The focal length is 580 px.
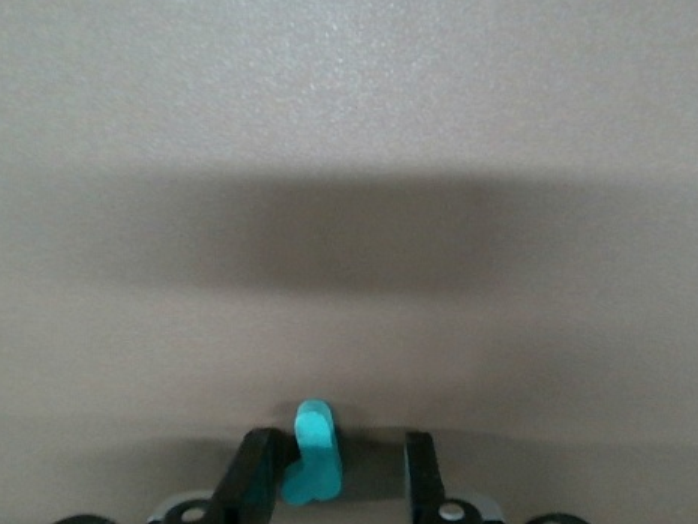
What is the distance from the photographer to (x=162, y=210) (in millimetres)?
146

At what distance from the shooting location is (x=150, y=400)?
0.157 metres

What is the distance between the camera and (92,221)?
147mm

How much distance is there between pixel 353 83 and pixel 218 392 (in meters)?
0.087

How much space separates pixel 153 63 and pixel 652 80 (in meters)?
0.120

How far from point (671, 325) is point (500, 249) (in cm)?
5.1

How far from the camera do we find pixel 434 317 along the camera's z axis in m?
0.151

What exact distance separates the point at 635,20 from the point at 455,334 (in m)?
0.089

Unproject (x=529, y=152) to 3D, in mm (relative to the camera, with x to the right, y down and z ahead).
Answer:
(45, -27, 141)

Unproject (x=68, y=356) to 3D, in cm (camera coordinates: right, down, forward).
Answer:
(-7.3, 2.5, 15.5)

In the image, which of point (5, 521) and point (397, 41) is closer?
point (397, 41)

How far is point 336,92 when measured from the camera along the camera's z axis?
0.139 metres

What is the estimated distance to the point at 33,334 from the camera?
154 millimetres

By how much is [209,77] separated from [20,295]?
74 millimetres

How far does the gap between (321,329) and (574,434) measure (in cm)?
7.5

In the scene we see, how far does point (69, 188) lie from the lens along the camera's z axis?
0.146m

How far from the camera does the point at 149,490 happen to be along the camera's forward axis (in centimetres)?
16.3

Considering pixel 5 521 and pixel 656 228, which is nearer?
pixel 656 228

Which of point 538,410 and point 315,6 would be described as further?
point 538,410

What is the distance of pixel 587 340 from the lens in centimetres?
15.1

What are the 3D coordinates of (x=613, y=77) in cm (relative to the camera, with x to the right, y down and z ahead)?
(6.4, -4.5, 13.7)
